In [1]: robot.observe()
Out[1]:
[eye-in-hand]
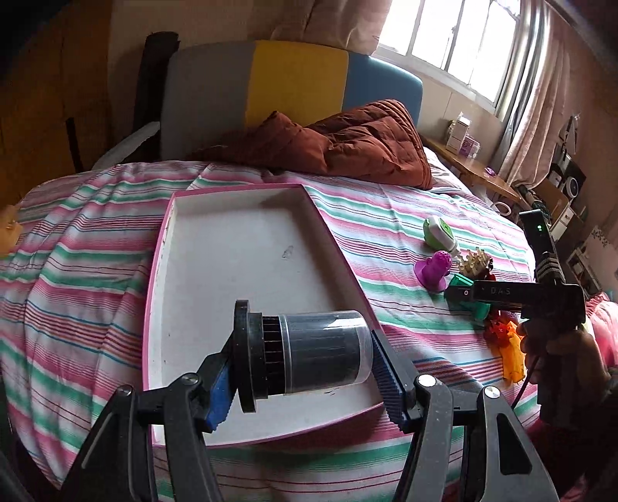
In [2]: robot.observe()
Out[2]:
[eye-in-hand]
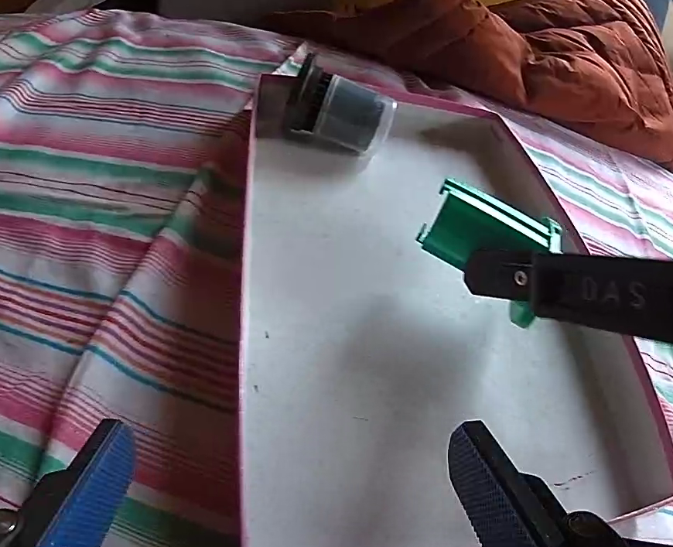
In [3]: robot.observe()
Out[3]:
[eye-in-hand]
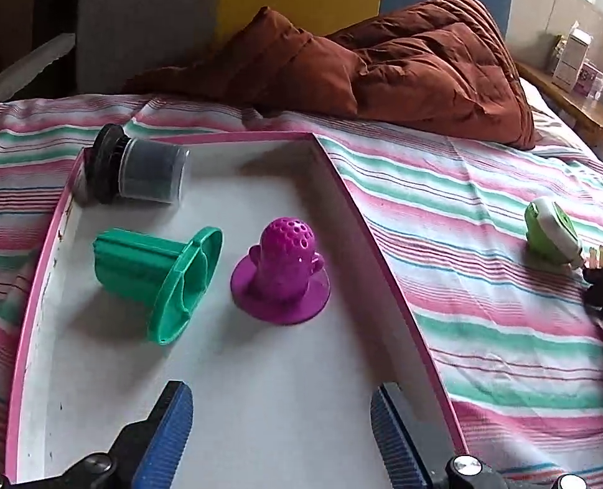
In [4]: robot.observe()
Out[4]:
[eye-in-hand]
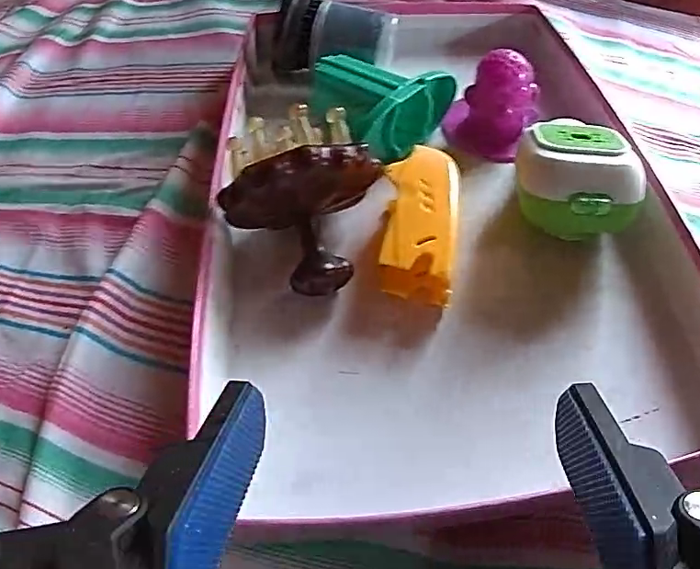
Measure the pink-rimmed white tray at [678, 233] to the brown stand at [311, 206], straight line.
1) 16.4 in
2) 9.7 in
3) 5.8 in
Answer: 3
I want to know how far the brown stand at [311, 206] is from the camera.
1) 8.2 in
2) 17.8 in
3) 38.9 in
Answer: 1
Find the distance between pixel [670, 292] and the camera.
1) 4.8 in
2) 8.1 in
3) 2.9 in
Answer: 2
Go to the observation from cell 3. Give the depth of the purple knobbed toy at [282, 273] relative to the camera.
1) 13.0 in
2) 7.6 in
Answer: 2
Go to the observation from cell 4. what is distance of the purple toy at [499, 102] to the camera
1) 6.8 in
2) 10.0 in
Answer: 2
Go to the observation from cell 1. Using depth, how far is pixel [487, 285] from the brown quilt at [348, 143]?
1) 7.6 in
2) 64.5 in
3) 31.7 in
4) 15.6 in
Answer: 4
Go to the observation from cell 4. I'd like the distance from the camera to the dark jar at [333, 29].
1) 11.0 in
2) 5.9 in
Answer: 1
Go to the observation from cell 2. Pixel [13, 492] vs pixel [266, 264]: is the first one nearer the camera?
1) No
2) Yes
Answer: 2
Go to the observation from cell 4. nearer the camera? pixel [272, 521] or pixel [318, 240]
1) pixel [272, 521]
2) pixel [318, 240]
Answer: 1
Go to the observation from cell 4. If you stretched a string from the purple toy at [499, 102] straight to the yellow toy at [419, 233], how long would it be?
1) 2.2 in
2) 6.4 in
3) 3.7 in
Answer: 3
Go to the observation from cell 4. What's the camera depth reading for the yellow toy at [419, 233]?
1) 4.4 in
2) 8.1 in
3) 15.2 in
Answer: 2
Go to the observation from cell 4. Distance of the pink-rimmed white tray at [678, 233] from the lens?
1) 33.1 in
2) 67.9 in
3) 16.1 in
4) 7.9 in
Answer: 4
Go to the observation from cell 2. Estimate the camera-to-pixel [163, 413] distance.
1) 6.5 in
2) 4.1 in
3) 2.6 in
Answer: 1
